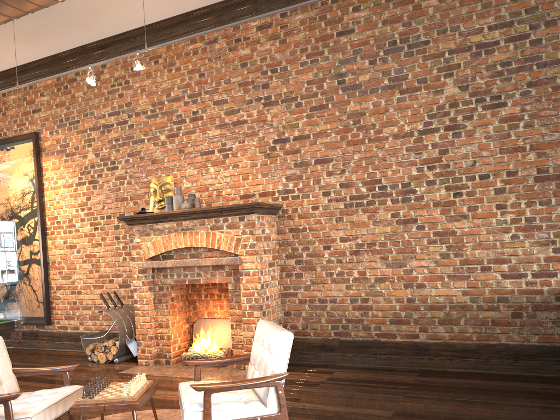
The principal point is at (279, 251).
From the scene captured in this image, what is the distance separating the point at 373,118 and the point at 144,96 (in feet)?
10.7

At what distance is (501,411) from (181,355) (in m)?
3.62

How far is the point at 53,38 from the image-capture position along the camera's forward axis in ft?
21.5

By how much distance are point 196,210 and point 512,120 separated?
3428 millimetres

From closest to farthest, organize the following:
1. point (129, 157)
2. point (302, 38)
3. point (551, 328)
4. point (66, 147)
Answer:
point (551, 328) < point (302, 38) < point (129, 157) < point (66, 147)

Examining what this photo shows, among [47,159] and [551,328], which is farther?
[47,159]

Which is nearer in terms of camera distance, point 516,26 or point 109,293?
point 516,26

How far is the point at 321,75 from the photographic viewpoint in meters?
5.55

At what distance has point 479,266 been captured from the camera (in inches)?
193

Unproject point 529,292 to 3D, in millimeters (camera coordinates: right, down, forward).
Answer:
(2424, 398, 4719)

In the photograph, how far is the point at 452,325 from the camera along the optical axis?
198 inches

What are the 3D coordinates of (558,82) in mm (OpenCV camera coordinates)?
(2615, -1587, 4552)

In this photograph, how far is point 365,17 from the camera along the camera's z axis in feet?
17.4

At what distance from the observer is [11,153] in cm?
776

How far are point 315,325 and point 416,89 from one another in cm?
282

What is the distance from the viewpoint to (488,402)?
4045 millimetres

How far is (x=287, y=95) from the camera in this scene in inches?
226

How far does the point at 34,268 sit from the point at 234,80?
172 inches

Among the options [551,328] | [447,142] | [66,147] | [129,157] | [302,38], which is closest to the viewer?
[551,328]

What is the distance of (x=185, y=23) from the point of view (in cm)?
622

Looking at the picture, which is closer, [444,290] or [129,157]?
[444,290]

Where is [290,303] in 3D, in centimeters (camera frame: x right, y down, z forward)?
(13, 63, 581)

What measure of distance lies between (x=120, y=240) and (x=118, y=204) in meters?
0.51
